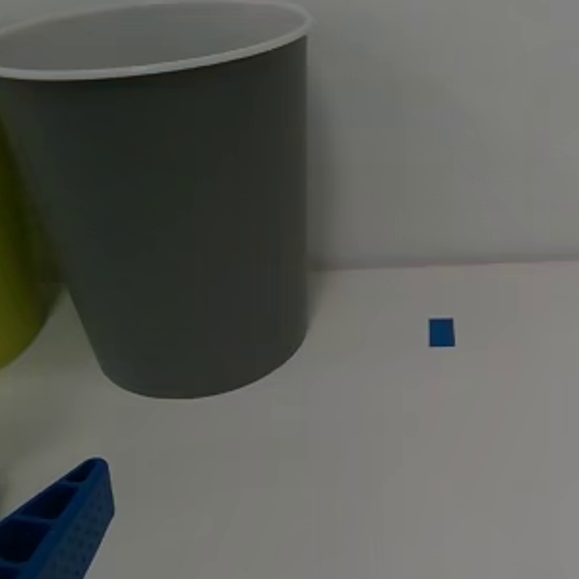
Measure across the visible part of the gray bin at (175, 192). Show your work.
Real span ≈ 27.8 cm
Opposite edges: (135, 6), (149, 395)
Span in pixels = √((149 - 135)² + (395 - 6)²) = 389 px
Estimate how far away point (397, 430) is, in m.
0.468
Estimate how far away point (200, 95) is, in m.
0.402
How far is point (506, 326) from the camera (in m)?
0.559
